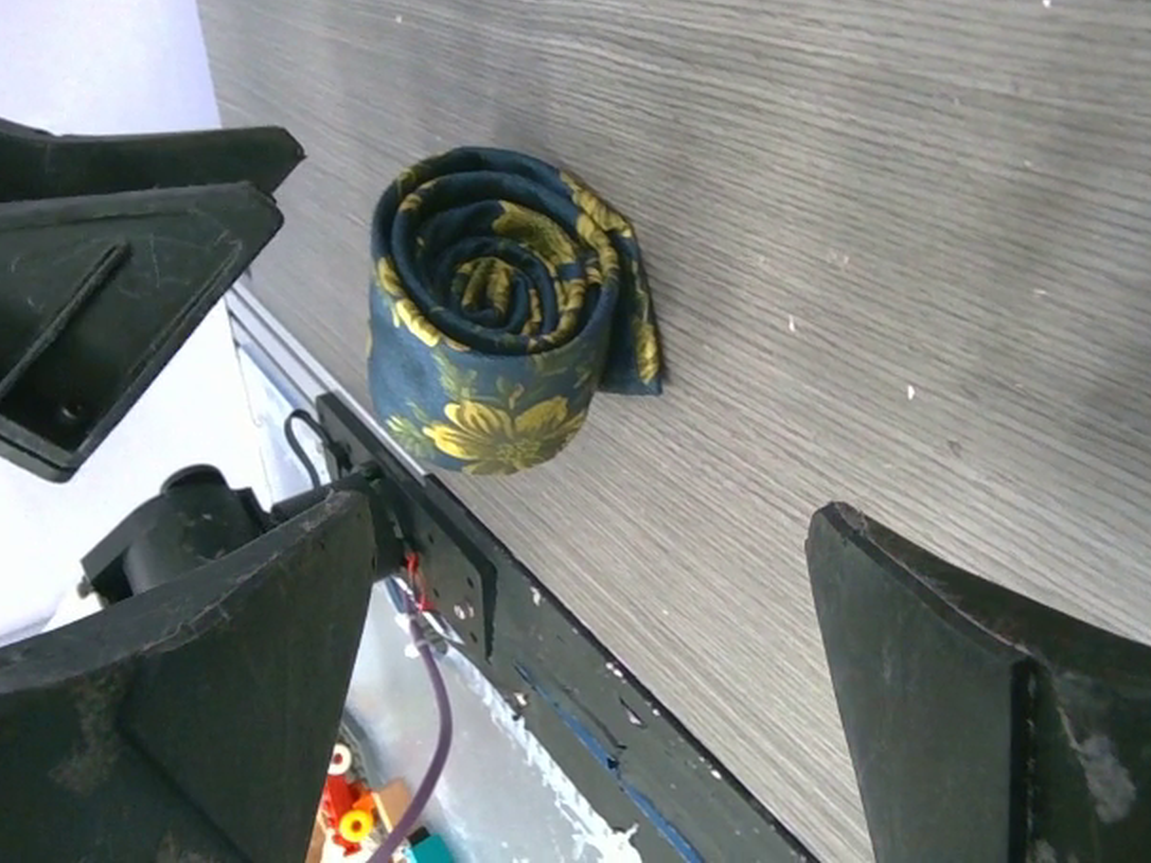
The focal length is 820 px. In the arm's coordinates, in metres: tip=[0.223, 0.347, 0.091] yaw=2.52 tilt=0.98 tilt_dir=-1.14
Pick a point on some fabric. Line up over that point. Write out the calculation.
Fabric: at (512, 305)
Where the gripper would land: (859, 405)
Gap right in the image ≈ -0.092 m
Gap up in the image ≈ 0.009 m
Image right, in the arm's axes = (cos(yaw), sin(yaw)) = (cos(2.52), sin(2.52)) = (-0.813, 0.582)
Image up, in the arm's axes = (-sin(yaw), cos(yaw)) = (-0.582, -0.813)
Move = gap right × image right + gap up × image up = -0.092 × (-0.813, 0.582) + 0.009 × (-0.582, -0.813) = (0.070, -0.061) m
New position = tip + move = (0.223, 0.347) + (0.070, -0.061) = (0.293, 0.286) m
Distance to move = √(0.070² + (-0.061)²) = 0.093 m
Lined up before moving (within 0.02 m)? 0.093 ≥ 0.02, so no
